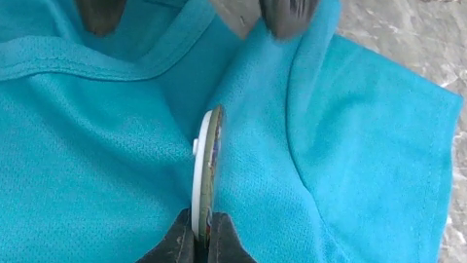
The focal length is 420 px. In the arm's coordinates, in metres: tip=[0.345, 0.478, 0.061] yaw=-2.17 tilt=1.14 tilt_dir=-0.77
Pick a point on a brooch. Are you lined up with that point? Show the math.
Brooch: at (208, 167)
Spot straight below the gripper: (176, 232)
Offset right in the image ~ -0.004 m
Offset up in the image ~ 0.015 m
Image right, in the arm's axes = (cos(yaw), sin(yaw)) = (cos(-2.17), sin(-2.17)) = (-0.564, -0.826)
Image up, in the arm's axes = (-sin(yaw), cos(yaw)) = (0.826, -0.564)
Move = offset right * image right + offset up * image up = -0.004 * (-0.564, -0.826) + 0.015 * (0.826, -0.564) = (0.015, -0.005) m
Target = tip + move = (0.345, 0.478) + (0.015, -0.005) = (0.360, 0.473) m
Length of the move = sqrt(0.015**2 + (-0.005)**2) = 0.016 m
Lined up (within 0.02 m)? 0.016 < 0.02, so yes
